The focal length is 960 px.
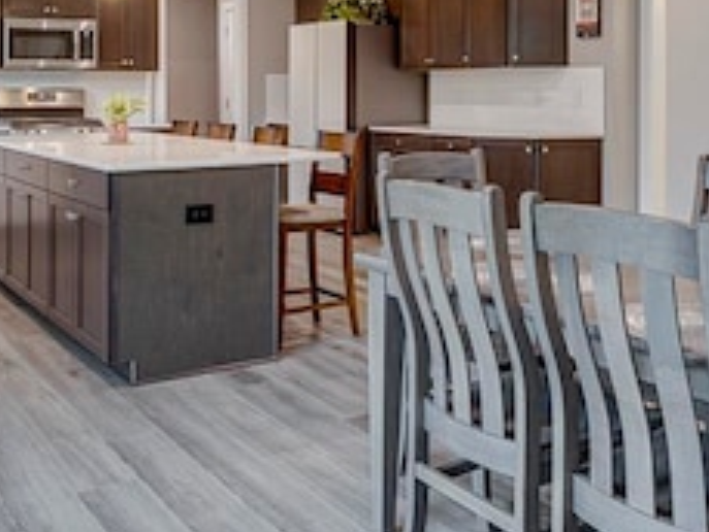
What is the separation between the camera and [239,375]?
4040 mm

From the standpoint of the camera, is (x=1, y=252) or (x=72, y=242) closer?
(x=72, y=242)

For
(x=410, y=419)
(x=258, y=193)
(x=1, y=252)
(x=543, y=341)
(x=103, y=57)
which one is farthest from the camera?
(x=103, y=57)

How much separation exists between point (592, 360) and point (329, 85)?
20.1ft

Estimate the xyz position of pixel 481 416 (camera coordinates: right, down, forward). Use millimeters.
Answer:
(279, 325, 2192)

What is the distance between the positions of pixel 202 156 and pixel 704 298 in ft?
9.79

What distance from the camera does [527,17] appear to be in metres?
6.65

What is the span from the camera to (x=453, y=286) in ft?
7.05

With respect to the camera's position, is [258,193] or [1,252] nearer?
[258,193]

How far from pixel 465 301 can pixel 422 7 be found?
5.78 m

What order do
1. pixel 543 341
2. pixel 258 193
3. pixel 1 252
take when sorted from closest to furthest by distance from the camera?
pixel 543 341, pixel 258 193, pixel 1 252

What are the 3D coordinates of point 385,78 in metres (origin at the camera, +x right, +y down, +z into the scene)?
(0.25, -1.55, 7.80)

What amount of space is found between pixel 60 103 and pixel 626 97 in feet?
14.3

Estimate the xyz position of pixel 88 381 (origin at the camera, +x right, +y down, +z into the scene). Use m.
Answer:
(-1.08, 0.46, 3.93)

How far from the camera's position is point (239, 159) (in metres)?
4.05

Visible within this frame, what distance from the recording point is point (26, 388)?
3858mm

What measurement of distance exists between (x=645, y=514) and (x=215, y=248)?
2.59 m

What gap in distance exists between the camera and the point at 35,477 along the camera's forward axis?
3005 mm

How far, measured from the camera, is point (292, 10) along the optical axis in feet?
28.8

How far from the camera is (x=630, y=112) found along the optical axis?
6353 millimetres

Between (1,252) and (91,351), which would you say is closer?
(91,351)

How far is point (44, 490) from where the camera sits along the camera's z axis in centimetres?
292

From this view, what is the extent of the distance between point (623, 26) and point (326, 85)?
2443 millimetres
